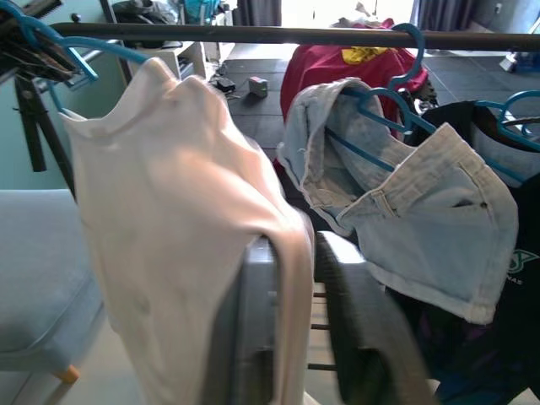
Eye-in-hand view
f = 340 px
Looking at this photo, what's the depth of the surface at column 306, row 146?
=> Estimated at 43.6 centimetres.
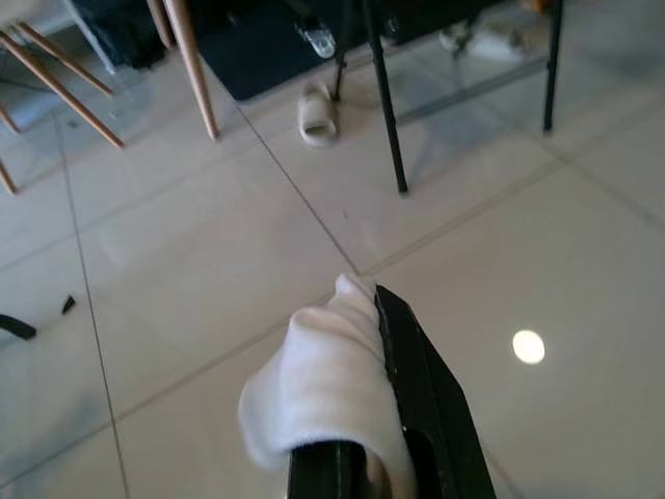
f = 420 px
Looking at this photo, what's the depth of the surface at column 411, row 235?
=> Estimated at 92.9 centimetres.
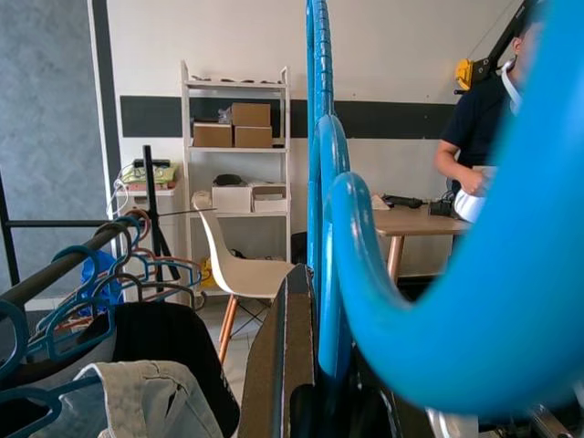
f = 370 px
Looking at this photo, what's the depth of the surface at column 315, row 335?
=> Estimated at 7.3 centimetres.
